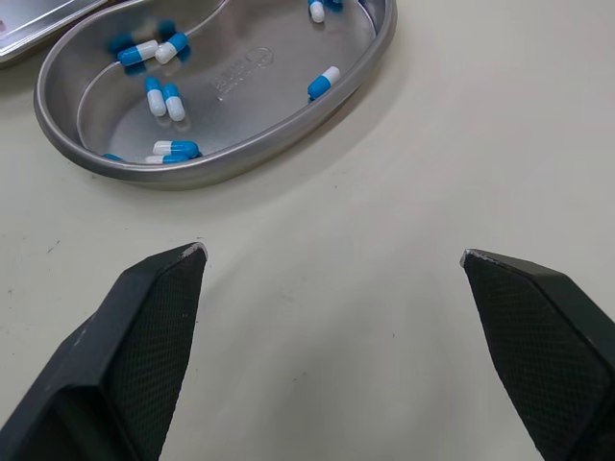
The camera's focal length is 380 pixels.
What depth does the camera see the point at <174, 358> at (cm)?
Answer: 7.7
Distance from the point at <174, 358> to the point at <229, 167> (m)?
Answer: 0.089
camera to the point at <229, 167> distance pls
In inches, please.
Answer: 5.9
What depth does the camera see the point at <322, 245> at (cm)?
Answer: 15.0
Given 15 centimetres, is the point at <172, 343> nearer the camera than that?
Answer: yes
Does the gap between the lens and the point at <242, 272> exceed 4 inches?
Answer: yes
